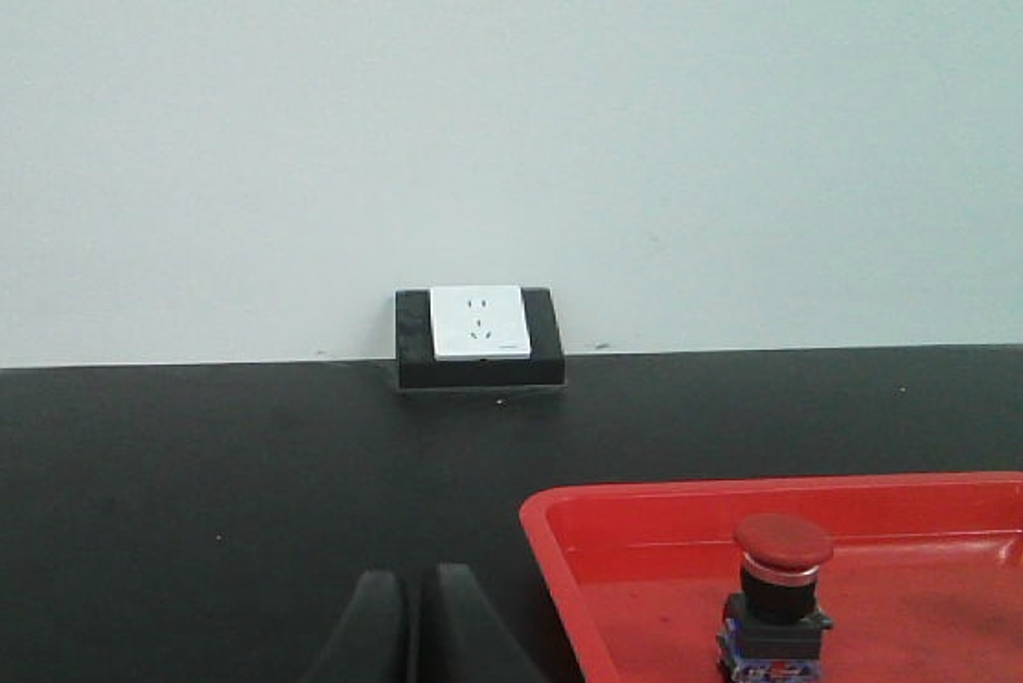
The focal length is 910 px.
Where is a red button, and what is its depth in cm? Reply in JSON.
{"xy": [781, 542], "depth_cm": 37.4}
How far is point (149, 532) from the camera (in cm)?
55.5
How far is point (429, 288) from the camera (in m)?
0.860
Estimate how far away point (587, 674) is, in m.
0.364
